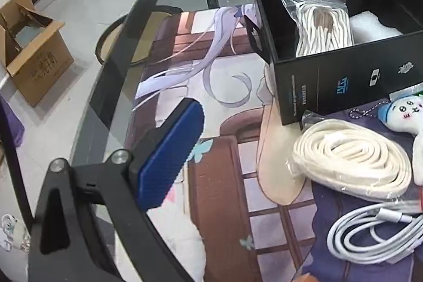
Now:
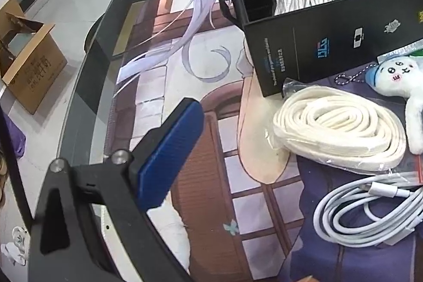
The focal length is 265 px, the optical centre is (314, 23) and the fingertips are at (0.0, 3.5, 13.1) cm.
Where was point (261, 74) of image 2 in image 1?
[283, 105]
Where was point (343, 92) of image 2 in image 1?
[357, 126]
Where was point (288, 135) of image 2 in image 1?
[307, 164]
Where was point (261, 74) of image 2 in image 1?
[284, 106]
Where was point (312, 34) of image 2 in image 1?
[333, 72]
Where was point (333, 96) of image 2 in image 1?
[349, 130]
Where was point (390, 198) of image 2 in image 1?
[395, 223]
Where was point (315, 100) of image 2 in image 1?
[332, 132]
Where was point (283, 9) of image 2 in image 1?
[306, 44]
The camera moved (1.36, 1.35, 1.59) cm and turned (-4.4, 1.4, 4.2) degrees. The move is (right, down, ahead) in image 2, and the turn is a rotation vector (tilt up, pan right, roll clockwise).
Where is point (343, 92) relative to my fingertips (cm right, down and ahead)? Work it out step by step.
In image 1: (357, 126)
Lens distortion: too large to triangulate
Depth by eye ~ 18.5 cm
Right of the camera ~ 2.0 cm
Down from the camera ~ 5.0 cm
Offset = (right, down, depth) - fingertips = (2.0, 5.0, 18.5) - (0.0, 3.5, 13.1) = (2.0, 1.5, 5.4) cm
Between the fingers? no
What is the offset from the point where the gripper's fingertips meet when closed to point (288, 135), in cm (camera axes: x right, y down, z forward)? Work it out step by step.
In image 1: (307, 164)
Lens distortion: too large to triangulate
Depth by eye ~ 14.8 cm
Right of the camera ~ -1.6 cm
Down from the camera ~ 6.7 cm
Offset = (right, down, depth) - fingertips = (-1.6, 6.7, 14.8) - (0.0, 3.5, 13.1) = (-1.6, 3.2, 1.7) cm
Between the fingers? no
